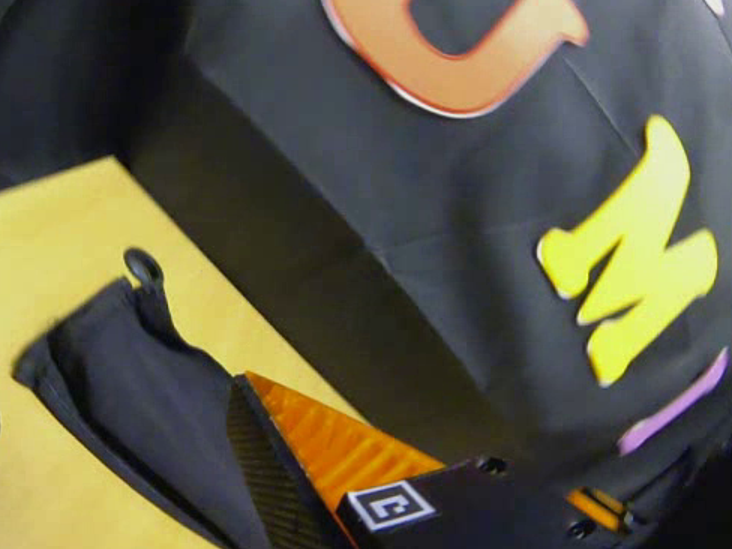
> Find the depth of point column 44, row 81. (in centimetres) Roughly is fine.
43 centimetres
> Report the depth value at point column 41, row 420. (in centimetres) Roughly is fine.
27 centimetres
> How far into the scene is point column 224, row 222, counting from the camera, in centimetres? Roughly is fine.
55 centimetres
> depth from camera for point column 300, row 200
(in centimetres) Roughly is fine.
52 centimetres
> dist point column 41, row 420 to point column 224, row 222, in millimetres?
344 millimetres
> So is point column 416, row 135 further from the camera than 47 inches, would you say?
No
